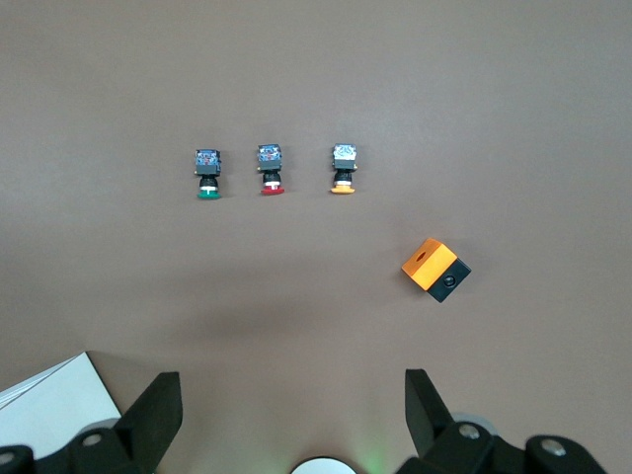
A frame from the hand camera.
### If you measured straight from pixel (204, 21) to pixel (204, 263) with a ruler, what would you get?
approx. 398mm

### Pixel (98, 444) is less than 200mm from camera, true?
yes

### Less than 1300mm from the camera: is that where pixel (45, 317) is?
yes

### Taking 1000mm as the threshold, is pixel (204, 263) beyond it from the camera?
no

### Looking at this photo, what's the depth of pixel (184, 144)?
approx. 640mm

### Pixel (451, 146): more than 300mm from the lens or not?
yes

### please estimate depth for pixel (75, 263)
approx. 670mm

